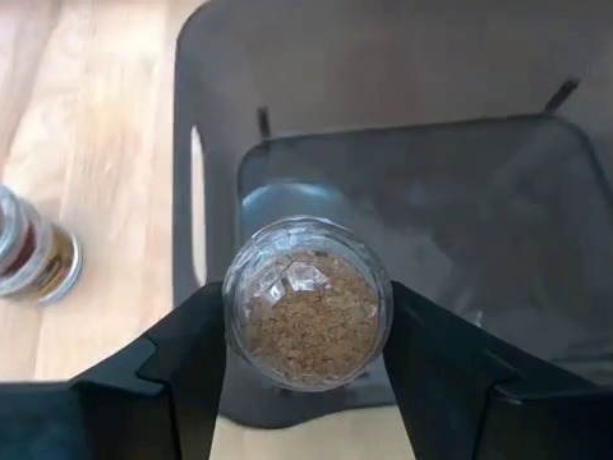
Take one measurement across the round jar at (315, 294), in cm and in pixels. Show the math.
Real size ≈ 3.7 cm
Edge pixels: (250, 363), (363, 244)
Apparent size = √((363 - 250)² + (363 - 244)²) = 164 px
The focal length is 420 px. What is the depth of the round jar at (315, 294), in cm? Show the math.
Depth = focal length × real size / apparent size = 420 × 3.7 / 164 = 9.5 cm
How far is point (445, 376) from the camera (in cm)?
7.2
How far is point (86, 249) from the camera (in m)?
0.20
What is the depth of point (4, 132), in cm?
23.2
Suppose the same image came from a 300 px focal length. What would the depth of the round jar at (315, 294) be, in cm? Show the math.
Depth = focal length × real size / apparent size = 300 × 3.7 / 164 = 6.8 cm
